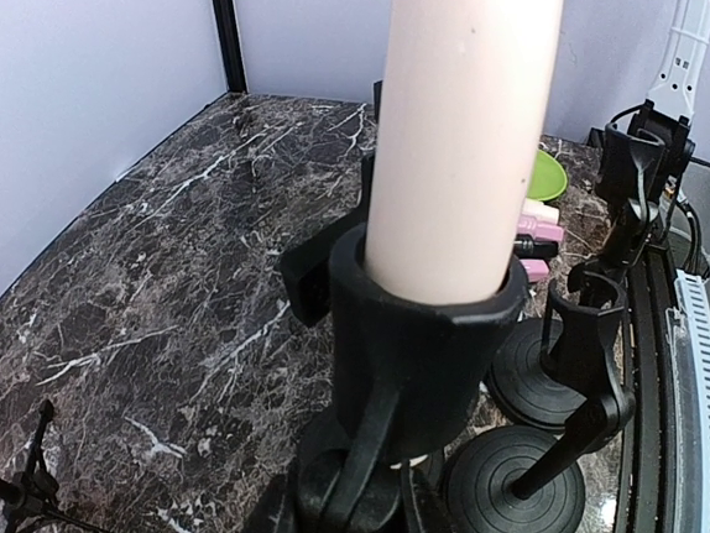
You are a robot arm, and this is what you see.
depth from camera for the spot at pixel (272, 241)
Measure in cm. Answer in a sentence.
Relative to the camera, the spot at pixel (272, 241) sits at a depth of 47.2 cm.
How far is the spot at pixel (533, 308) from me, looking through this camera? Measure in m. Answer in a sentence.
The camera is separated from the spot at pixel (533, 308) by 0.395 m.
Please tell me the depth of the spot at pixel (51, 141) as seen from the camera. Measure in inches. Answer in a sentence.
The depth of the spot at pixel (51, 141) is 18.7 in.
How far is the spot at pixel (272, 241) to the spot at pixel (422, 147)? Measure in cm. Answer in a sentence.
Measured in 3D, the distance from the spot at pixel (272, 241) to the spot at pixel (422, 147) is 42.0 cm.
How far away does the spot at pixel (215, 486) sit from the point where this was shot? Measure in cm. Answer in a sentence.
The spot at pixel (215, 486) is at a depth of 28.3 cm.
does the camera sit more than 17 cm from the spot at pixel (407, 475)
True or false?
False
